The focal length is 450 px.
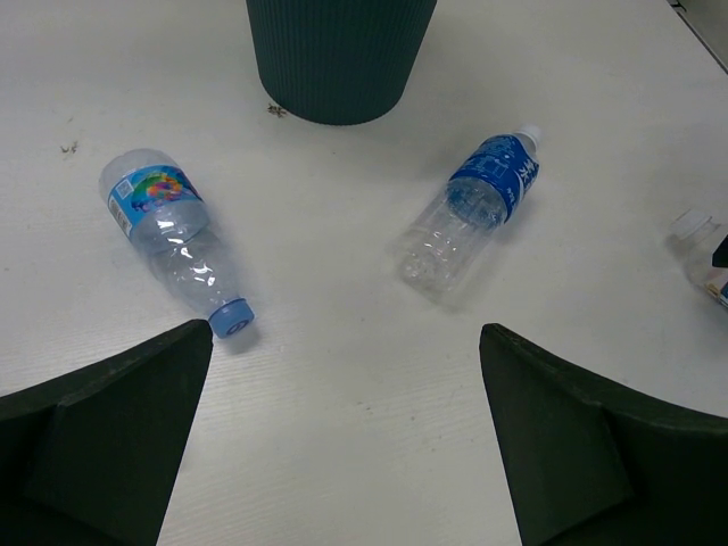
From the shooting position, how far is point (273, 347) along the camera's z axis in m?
0.355

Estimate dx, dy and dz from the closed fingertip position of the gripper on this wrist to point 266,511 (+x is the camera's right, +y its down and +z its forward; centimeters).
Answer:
(-5.9, 14.2, 15.4)

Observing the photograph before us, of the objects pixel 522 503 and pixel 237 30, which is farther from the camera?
pixel 237 30

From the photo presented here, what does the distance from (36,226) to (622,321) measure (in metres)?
0.526

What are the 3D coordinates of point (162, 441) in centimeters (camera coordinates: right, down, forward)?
(-5.2, 4.2, 11.5)

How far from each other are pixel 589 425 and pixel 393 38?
387mm

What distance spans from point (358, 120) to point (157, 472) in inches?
16.47

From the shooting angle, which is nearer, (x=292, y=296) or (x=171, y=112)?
(x=292, y=296)

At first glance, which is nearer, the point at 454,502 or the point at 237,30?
the point at 454,502

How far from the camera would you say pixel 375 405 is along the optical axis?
1.133 feet

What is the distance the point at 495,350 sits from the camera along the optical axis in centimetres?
13.3

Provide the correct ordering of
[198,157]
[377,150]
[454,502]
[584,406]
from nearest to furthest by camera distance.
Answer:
1. [584,406]
2. [454,502]
3. [198,157]
4. [377,150]

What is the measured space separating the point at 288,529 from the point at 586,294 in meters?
0.327

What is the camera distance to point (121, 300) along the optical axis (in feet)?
1.167

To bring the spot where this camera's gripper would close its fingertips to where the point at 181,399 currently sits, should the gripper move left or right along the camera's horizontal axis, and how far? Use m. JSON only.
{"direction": "left", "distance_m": 0.046}

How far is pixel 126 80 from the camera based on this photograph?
45.9 centimetres

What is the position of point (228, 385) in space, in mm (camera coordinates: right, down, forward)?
(-100, 80, 338)

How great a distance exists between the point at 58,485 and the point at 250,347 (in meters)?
0.279

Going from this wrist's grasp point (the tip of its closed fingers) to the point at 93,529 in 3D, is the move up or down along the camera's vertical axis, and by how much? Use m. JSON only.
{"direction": "down", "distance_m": 0.033}

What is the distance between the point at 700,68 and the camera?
0.603m

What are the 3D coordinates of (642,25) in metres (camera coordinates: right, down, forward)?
(0.406, -0.366, 0.631)

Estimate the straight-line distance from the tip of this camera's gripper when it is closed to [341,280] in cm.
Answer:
24.1

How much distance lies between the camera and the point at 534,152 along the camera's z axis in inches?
16.52

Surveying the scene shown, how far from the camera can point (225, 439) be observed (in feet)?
1.051

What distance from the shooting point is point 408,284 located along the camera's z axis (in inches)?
15.60

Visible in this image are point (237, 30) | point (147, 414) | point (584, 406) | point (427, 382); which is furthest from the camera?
point (237, 30)

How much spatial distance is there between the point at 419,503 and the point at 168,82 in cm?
46.7
